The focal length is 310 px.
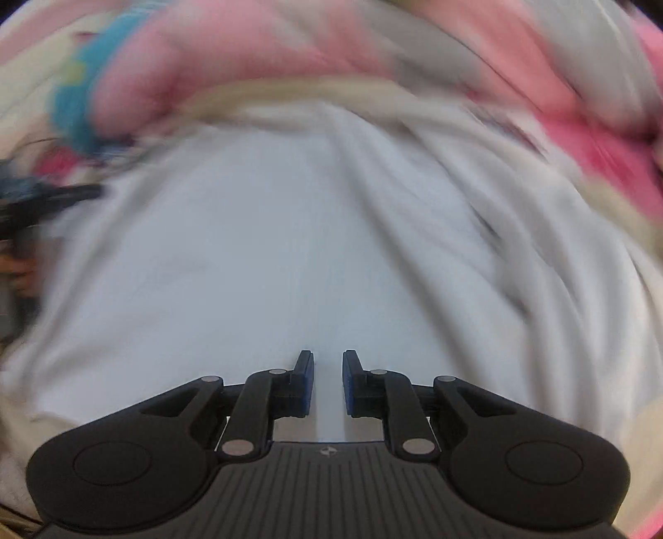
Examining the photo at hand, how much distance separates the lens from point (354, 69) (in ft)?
1.200

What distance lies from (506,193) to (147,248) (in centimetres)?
32.8

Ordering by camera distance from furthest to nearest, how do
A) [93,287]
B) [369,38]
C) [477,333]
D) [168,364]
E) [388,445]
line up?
[369,38] > [93,287] > [168,364] > [477,333] > [388,445]

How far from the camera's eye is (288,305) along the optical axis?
0.693ft

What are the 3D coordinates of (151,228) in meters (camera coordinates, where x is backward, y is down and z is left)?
(-0.283, -0.059, 0.184)

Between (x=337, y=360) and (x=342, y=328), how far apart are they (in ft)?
0.073

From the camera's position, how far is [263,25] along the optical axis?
322 millimetres

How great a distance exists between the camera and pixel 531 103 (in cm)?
33.2

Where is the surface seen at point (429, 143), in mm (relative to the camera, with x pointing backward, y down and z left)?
(-281, -143, -102)

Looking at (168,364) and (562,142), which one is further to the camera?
(562,142)

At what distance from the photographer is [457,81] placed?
0.351 metres

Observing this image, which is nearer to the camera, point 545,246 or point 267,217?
point 545,246

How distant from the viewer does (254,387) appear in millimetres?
86

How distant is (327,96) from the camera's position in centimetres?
32.1

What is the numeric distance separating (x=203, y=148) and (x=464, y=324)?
0.351 m

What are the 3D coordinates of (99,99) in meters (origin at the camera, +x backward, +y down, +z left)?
(-0.372, -0.338, 0.419)

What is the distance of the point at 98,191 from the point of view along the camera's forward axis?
0.292 m

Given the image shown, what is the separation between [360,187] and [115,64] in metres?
0.543

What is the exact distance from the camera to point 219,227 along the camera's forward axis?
10.59 inches

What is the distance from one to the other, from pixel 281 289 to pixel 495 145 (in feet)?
0.781

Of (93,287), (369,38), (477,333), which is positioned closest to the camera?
(477,333)

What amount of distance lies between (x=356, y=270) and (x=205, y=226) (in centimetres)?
15.4

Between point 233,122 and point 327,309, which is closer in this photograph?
point 327,309
